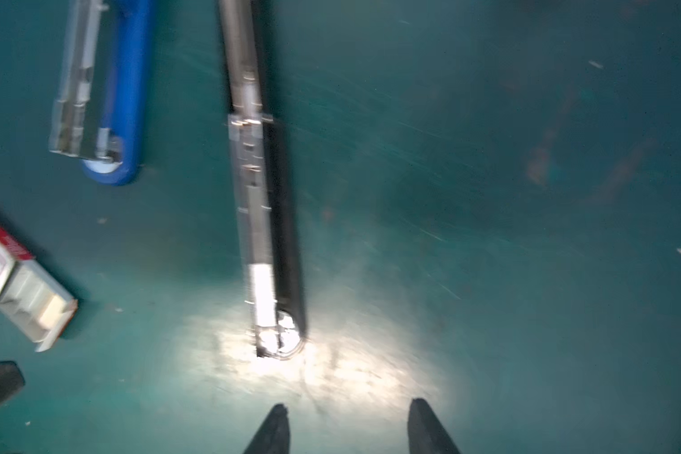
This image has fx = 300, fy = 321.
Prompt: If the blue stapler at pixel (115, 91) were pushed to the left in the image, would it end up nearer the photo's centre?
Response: no

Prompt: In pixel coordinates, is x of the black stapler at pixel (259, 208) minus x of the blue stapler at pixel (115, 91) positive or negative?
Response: positive

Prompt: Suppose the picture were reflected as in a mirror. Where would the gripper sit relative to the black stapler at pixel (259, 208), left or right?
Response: left

